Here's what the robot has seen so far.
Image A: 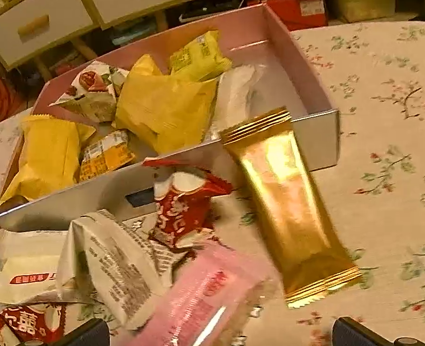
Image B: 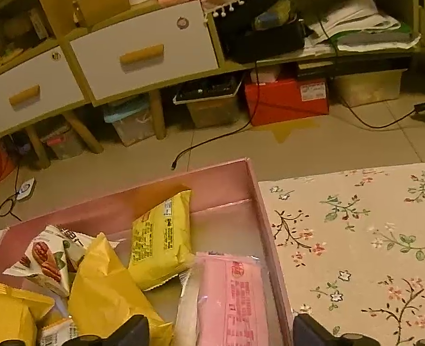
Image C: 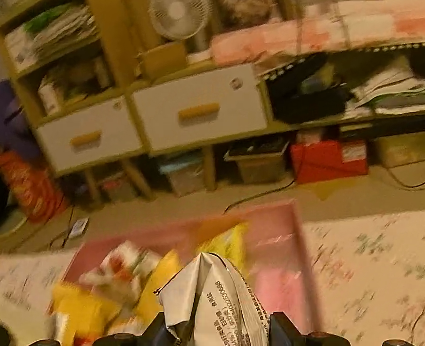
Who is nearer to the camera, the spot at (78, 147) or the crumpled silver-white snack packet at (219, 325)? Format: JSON {"result": "crumpled silver-white snack packet at (219, 325)"}
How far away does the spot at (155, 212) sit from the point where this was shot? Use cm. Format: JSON {"result_cm": 116.6}
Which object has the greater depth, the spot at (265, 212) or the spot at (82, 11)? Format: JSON {"result": "spot at (82, 11)"}
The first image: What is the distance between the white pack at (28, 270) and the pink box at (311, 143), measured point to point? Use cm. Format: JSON {"result_cm": 20.3}
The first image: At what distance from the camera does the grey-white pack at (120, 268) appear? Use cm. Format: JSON {"result_cm": 16.9}
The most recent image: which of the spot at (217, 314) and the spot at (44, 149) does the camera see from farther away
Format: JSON {"result": "spot at (44, 149)"}
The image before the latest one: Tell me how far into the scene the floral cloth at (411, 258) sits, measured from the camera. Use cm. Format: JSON {"result_cm": 22.8}
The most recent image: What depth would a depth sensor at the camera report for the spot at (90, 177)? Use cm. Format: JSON {"result_cm": 122.6}
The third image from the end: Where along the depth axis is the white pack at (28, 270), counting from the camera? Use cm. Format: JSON {"result_cm": 20.9}
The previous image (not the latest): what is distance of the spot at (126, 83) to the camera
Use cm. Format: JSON {"result_cm": 94.8}
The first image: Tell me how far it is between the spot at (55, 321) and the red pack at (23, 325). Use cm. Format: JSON {"result_cm": 2.7}
